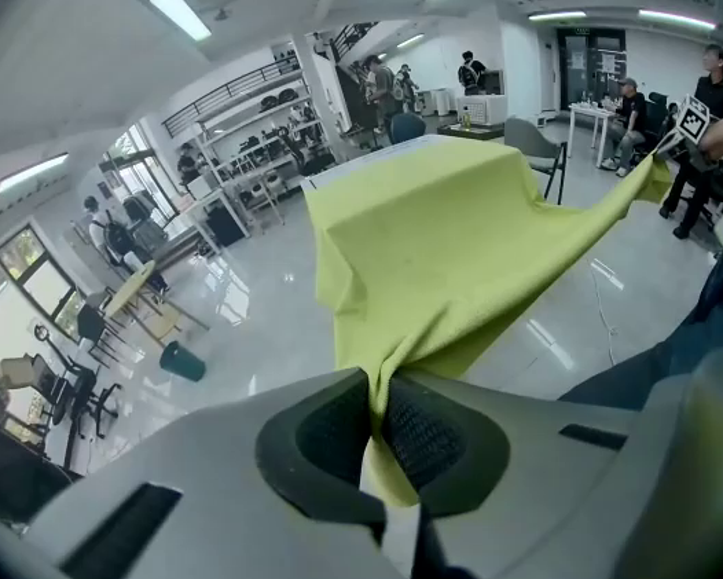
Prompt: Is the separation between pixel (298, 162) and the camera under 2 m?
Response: No.

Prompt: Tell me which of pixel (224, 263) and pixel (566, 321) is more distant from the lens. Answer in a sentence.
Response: Looking at pixel (224, 263) and pixel (566, 321), the one further back is pixel (224, 263).

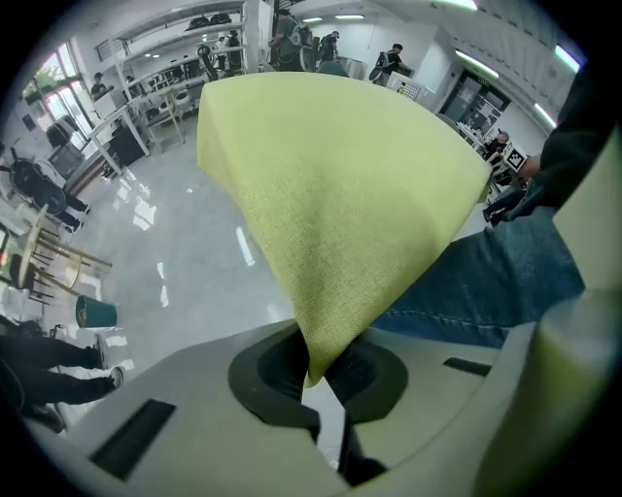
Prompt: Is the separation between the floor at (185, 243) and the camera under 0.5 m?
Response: No.

